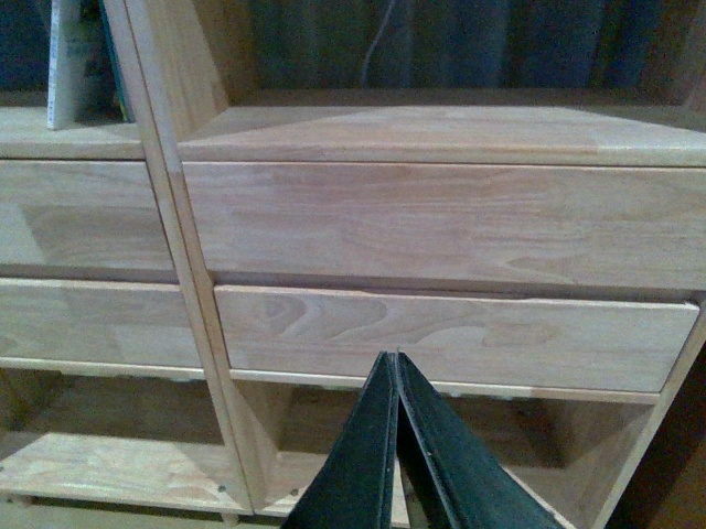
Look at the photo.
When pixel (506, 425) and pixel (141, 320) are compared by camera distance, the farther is pixel (506, 425).
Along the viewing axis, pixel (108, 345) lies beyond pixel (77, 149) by 5.5 inches.
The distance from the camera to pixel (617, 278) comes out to 17.8 inches.
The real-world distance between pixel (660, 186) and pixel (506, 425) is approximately 24.5 inches.
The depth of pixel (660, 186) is 15.5 inches.
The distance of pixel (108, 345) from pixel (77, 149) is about 10.5 inches.
